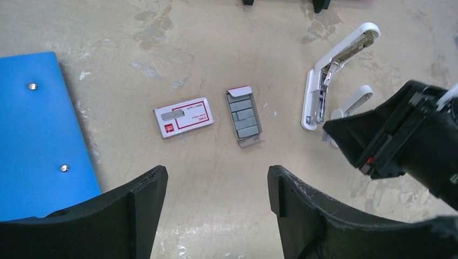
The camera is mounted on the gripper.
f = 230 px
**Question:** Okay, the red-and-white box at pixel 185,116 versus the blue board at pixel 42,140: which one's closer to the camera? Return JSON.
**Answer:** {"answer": "blue board"}

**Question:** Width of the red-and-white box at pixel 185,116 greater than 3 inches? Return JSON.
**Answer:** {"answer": false}

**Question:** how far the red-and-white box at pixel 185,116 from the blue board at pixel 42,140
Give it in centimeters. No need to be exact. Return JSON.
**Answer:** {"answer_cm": 15}

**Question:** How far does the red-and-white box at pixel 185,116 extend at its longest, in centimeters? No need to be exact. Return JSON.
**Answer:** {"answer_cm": 7}

